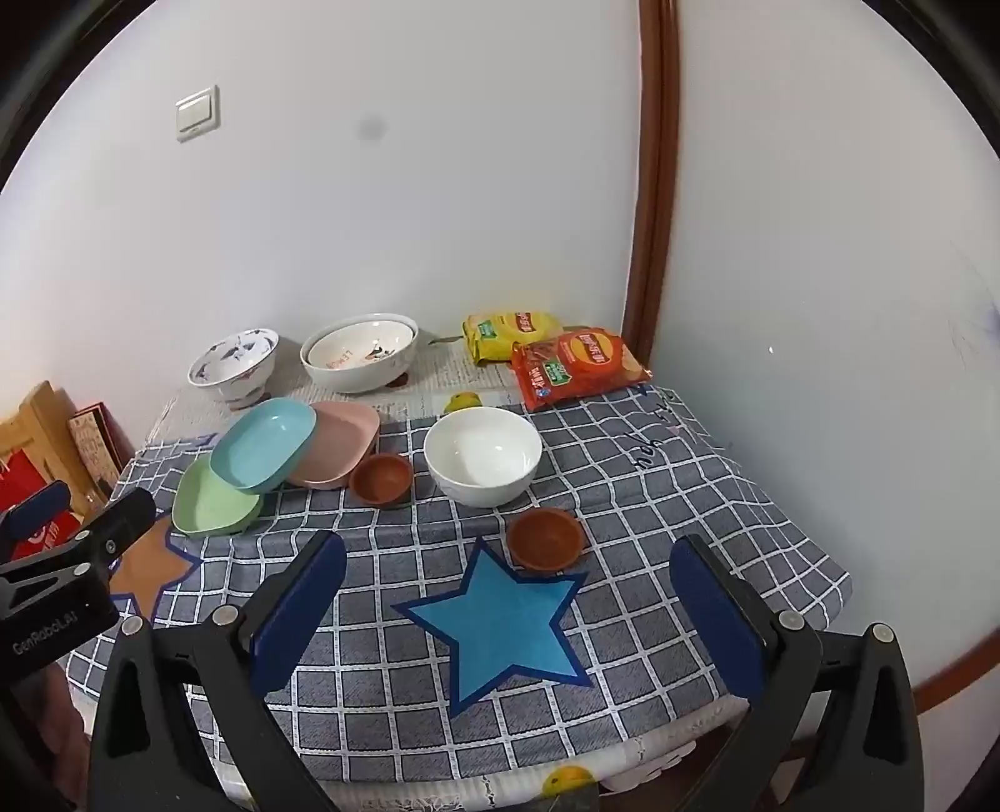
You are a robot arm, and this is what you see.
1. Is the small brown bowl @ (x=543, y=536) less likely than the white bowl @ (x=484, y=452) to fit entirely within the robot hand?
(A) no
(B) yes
A
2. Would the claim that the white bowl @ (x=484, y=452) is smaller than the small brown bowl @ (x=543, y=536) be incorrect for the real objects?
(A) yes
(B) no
A
